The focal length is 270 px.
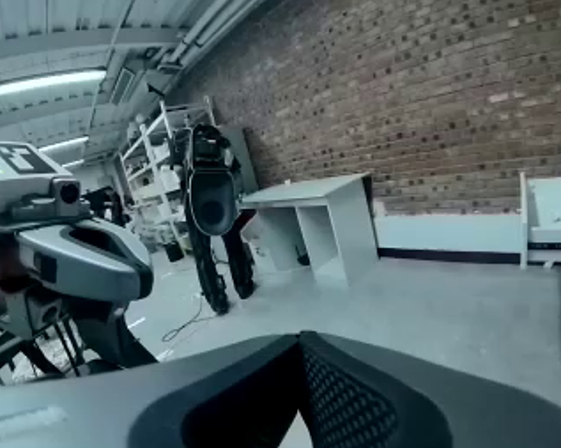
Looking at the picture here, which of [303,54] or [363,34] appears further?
[303,54]

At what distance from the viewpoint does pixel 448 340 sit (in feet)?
3.727

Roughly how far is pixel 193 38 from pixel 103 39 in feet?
3.169

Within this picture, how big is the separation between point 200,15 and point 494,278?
3.865 metres

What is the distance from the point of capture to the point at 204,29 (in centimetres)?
238.4

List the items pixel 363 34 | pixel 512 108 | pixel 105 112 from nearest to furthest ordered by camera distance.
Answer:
pixel 512 108, pixel 363 34, pixel 105 112

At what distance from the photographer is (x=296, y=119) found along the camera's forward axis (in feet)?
7.840

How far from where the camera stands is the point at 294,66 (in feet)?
7.071

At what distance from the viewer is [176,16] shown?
2483 millimetres

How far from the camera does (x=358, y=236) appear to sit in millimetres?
1972

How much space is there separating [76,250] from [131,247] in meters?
0.041

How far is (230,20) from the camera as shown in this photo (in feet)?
7.335

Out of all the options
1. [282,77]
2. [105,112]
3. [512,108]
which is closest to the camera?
[512,108]

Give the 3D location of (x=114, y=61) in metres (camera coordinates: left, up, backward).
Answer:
(2.322, 2.174, -2.997)

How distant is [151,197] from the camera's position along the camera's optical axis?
174.62 inches

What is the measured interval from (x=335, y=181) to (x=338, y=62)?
95.5cm

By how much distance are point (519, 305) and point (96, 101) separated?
5962 millimetres

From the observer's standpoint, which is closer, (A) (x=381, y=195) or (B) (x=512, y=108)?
(B) (x=512, y=108)

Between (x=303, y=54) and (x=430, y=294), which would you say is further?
(x=303, y=54)

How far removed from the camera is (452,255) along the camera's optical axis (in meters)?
1.744

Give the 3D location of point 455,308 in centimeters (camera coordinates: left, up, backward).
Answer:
(-99.6, -50.5, -132.0)

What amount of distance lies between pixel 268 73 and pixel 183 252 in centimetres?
284.2

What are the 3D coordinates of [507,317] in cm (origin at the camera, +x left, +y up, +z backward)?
(-117.2, -51.5, -108.7)
